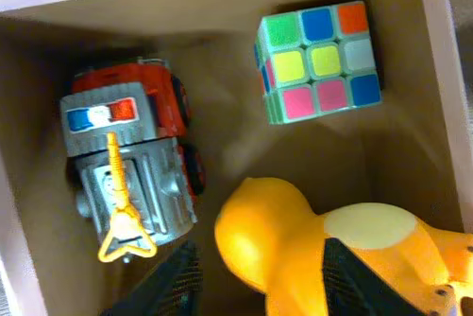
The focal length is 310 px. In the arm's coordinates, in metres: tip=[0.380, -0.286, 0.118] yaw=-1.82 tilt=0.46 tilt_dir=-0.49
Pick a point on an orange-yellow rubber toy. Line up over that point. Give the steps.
Orange-yellow rubber toy: at (281, 240)
Going straight down, the gripper lands at: (246, 205)
Error right in the image ~ 0.017 m
Error up in the image ~ -0.015 m
Image right, in the arm's axes = (cos(yaw), sin(yaw)) = (cos(-1.82), sin(-1.82)) = (-0.247, -0.969)
Image up, in the arm's axes = (-sin(yaw), cos(yaw)) = (0.969, -0.247)
Move = error right * image right + error up * image up = 0.017 * (-0.247, -0.969) + (-0.015) * (0.969, -0.247) = (-0.019, -0.013) m
Target = tip + move = (0.380, -0.286) + (-0.019, -0.013) = (0.361, -0.299) m
Distance to move = sqrt((-0.019)**2 + (-0.013)**2) = 0.023 m
Lined up before the move (within 0.02 m)? 0.023 >= 0.02, so no
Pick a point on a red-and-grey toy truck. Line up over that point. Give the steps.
Red-and-grey toy truck: at (131, 155)
Going straight down, the gripper lands at: (246, 205)
Error right in the image ~ -0.055 m
Error up in the image ~ 0.028 m
Image right, in the arm's axes = (cos(yaw), sin(yaw)) = (cos(-1.82), sin(-1.82)) = (-0.247, -0.969)
Image up, in the arm's axes = (-sin(yaw), cos(yaw)) = (0.969, -0.247)
Move = error right * image right + error up * image up = -0.055 * (-0.247, -0.969) + 0.028 * (0.969, -0.247) = (0.041, 0.046) m
Target = tip + move = (0.380, -0.286) + (0.041, 0.046) = (0.421, -0.240) m
Distance to move = sqrt(0.041**2 + 0.046**2) = 0.062 m
Lined up before the move (within 0.02 m)? 0.062 >= 0.02, so no
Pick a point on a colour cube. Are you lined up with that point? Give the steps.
Colour cube: at (318, 61)
Going straight down, the gripper lands at: (246, 205)
Error right in the image ~ 0.037 m
Error up in the image ~ 0.078 m
Image right, in the arm's axes = (cos(yaw), sin(yaw)) = (cos(-1.82), sin(-1.82)) = (-0.247, -0.969)
Image up, in the arm's axes = (-sin(yaw), cos(yaw)) = (0.969, -0.247)
Move = error right * image right + error up * image up = 0.037 * (-0.247, -0.969) + 0.078 * (0.969, -0.247) = (0.066, -0.055) m
Target = tip + move = (0.380, -0.286) + (0.066, -0.055) = (0.446, -0.341) m
Distance to move = sqrt(0.066**2 + (-0.055)**2) = 0.086 m
Lined up (within 0.02 m)? 0.086 >= 0.02, so no
